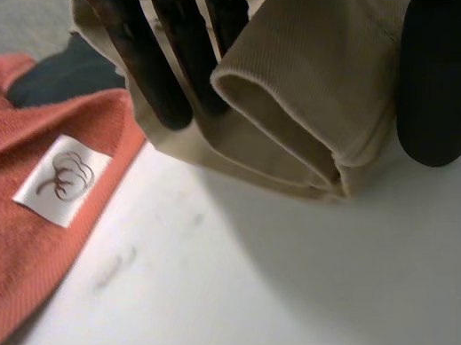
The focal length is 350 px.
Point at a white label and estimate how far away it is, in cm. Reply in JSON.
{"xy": [60, 179], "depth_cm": 19.9}
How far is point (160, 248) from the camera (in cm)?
15.6
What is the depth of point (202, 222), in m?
0.155
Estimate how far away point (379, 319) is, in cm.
10.3
